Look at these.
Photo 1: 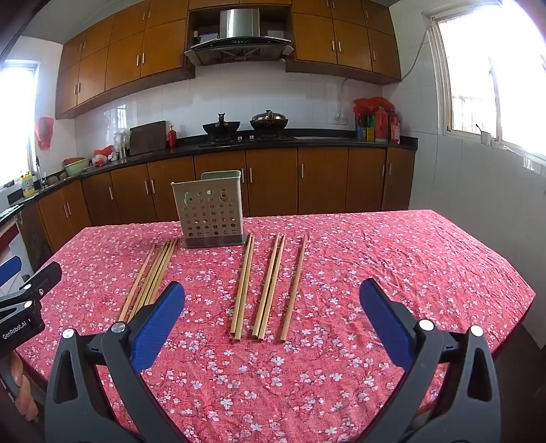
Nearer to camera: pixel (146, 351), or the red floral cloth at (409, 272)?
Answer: Pixel (146, 351)
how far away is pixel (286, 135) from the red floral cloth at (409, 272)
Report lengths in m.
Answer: About 1.87 m
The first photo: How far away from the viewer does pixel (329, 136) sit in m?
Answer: About 2.00 m
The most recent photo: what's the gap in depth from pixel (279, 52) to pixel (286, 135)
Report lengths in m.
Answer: About 0.50 m
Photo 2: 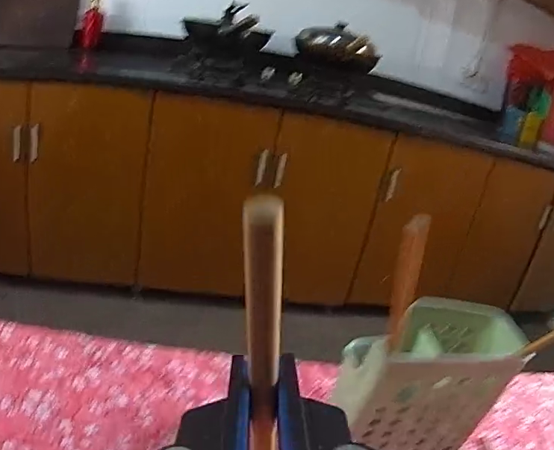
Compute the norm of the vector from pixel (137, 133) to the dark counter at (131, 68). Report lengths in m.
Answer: About 0.23 m
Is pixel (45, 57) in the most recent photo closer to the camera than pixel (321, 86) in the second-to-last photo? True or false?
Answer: True
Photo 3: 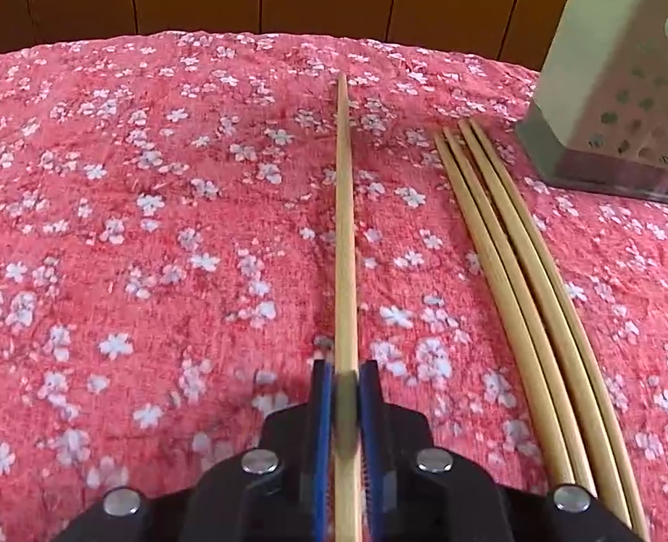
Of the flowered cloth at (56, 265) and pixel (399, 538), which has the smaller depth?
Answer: Pixel (399, 538)
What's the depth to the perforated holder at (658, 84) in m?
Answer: About 0.15 m
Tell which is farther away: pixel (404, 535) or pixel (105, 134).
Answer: Pixel (105, 134)
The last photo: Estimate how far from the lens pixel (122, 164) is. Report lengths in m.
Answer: About 0.18 m
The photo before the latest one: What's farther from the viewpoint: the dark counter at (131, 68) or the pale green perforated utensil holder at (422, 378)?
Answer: The dark counter
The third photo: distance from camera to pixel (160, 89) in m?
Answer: About 0.22 m
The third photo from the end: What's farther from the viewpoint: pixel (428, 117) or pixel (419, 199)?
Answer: Pixel (419, 199)
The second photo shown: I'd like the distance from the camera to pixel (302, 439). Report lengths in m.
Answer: About 0.08 m
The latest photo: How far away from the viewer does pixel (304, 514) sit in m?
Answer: About 0.07 m
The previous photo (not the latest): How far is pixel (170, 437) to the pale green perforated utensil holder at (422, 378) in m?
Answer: About 0.20 m
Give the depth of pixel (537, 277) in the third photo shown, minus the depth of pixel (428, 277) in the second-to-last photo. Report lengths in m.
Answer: -1.54 m
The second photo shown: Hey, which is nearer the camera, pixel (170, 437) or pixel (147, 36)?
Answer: Pixel (170, 437)
